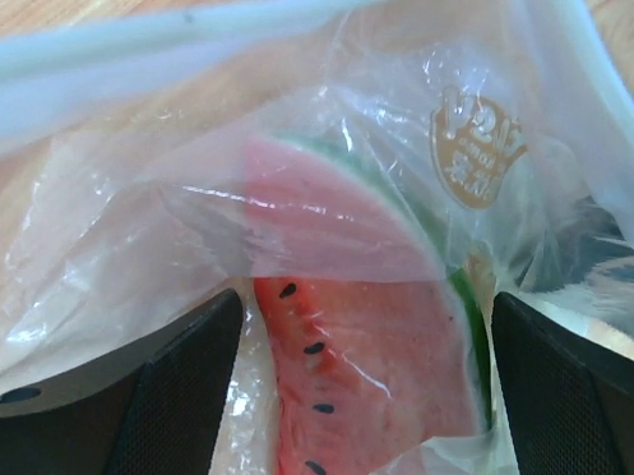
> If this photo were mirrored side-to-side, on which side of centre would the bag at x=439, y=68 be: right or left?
left
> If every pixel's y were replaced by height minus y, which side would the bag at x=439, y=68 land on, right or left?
right
